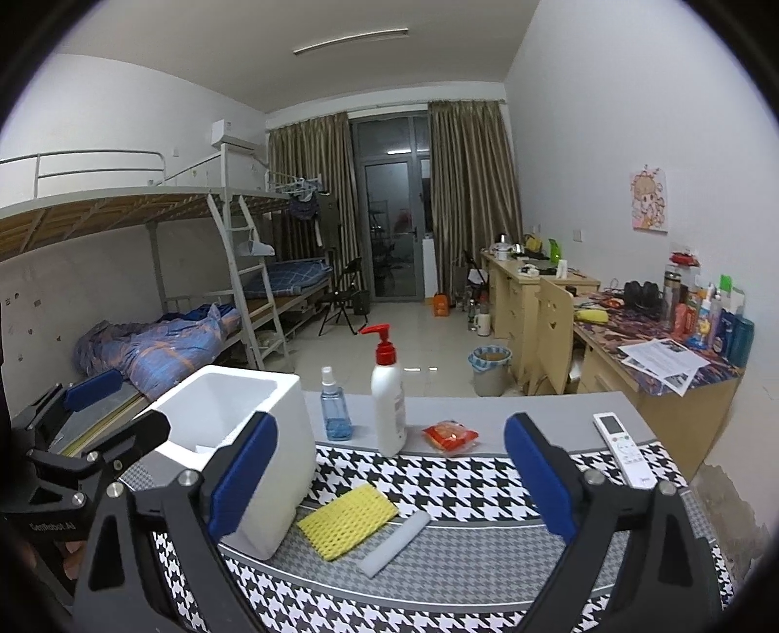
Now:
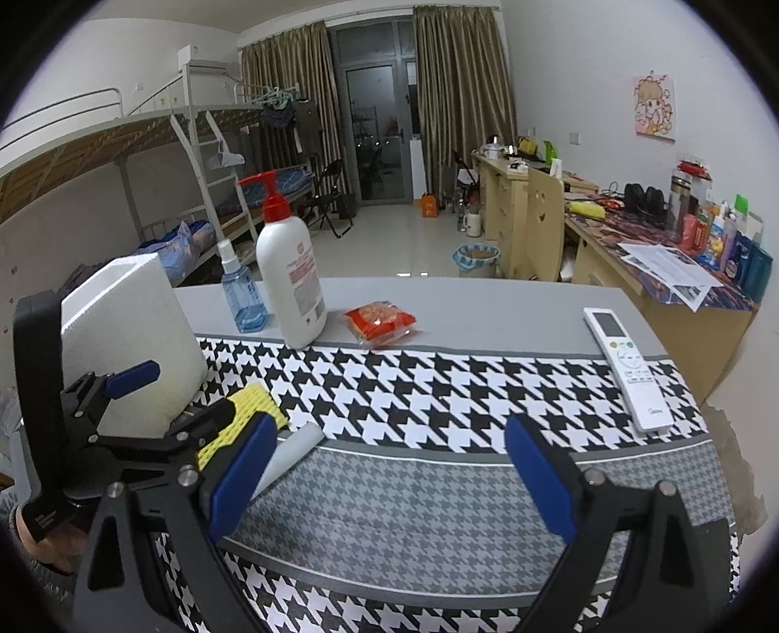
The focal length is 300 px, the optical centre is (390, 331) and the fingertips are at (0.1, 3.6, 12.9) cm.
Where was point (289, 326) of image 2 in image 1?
[386, 441]
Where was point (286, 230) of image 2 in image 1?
[394, 372]
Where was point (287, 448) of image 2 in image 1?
[405, 530]
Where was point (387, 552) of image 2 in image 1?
[487, 583]
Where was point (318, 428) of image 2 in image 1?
[425, 514]
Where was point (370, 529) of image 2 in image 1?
[473, 571]
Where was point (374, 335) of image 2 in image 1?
[452, 448]
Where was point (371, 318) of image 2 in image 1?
[447, 434]
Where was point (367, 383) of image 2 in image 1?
[450, 482]
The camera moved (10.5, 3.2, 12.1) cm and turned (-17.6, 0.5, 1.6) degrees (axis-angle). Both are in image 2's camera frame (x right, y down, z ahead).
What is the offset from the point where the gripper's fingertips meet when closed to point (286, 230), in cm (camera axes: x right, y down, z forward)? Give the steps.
Same point in image 1: (394, 372)
Lens distortion: too large to triangulate
Depth ≈ 27.0 cm
Right of the camera ≈ -10.3 cm
Down from the camera ≈ -10.0 cm
Offset = (right, down, depth) - fingertips = (-10.3, -10.0, 27.0) - (0.1, 3.6, 12.9) = (-10.4, -13.6, 14.1) cm
Would the fingertips close on that exact spot? no
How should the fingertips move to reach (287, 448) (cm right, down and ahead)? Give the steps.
Same point in image 1: (405, 530)
Lens distortion: too large to triangulate
Depth ≈ 22.1 cm
Right of the camera ≈ -8.4 cm
Down from the camera ≈ 9.6 cm
Offset = (right, down, depth) - fingertips = (-8.4, 9.6, 22.1) - (0.1, 3.6, 12.9) = (-8.5, 6.0, 9.2) cm
Would the fingertips close on that exact spot? no
